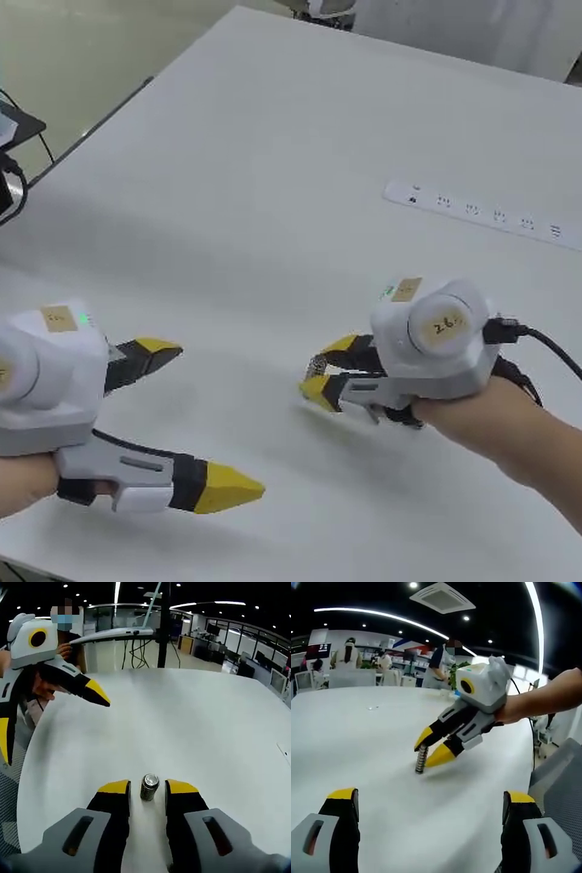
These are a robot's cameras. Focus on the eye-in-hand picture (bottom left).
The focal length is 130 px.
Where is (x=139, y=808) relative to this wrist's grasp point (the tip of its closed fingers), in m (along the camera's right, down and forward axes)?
(-0.008, 0.035, 0.004)

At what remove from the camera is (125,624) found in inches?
147.16

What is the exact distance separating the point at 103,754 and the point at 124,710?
4.33 inches

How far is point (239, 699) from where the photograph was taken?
0.355 m

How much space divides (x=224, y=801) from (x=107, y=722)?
9.28 inches

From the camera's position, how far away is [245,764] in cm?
17.3

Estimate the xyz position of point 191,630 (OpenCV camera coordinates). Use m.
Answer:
(1.914, -3.975, 3.956)

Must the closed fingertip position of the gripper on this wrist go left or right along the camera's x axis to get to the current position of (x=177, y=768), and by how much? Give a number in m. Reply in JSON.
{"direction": "right", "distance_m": 0.044}

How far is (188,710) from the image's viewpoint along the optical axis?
0.277 m

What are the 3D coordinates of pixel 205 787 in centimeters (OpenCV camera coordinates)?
(8.2, 8.3, 15.0)

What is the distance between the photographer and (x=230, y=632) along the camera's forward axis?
10.574ft

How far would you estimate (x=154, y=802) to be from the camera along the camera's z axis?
13.6 centimetres

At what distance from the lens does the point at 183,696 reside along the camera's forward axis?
12.54 inches

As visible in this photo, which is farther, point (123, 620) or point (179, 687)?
point (123, 620)

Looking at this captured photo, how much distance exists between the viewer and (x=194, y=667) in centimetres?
297.7

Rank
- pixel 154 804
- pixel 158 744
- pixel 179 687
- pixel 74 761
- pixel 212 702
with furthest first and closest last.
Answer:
pixel 179 687, pixel 212 702, pixel 158 744, pixel 74 761, pixel 154 804

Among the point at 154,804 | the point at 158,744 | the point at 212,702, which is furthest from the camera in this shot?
the point at 212,702

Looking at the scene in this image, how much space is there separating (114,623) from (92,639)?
5.093 m

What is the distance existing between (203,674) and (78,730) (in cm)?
51.2

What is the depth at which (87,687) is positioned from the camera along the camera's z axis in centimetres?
16.6

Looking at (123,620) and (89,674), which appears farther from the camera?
(123,620)

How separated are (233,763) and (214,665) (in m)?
4.576

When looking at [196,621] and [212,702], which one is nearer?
[212,702]

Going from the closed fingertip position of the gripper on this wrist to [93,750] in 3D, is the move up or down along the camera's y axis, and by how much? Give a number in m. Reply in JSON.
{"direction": "up", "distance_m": 0.024}

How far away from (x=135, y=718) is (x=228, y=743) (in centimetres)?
18.8

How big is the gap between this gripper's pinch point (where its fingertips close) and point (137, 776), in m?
0.037

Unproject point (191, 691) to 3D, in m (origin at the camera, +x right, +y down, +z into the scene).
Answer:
(0.132, -0.101, 0.344)
